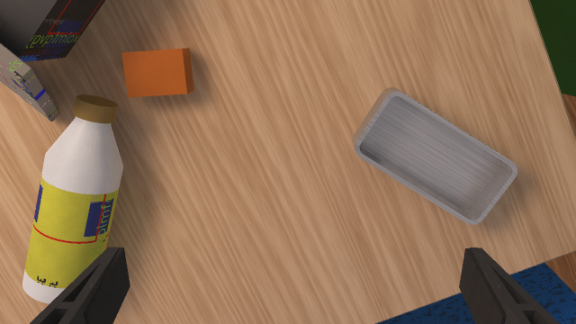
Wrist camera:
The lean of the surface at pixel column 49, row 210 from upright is 73°.
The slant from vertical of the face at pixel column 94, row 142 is 48°.
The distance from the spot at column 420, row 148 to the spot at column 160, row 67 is 21.1 cm.
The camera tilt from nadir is 14°.
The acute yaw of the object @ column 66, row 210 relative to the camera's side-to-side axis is 74°.
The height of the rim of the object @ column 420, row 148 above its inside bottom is 2.5 cm.
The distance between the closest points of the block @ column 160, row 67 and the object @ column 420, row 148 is 13.2 cm.
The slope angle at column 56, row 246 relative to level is 4°.
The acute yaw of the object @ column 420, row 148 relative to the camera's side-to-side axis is 31°.
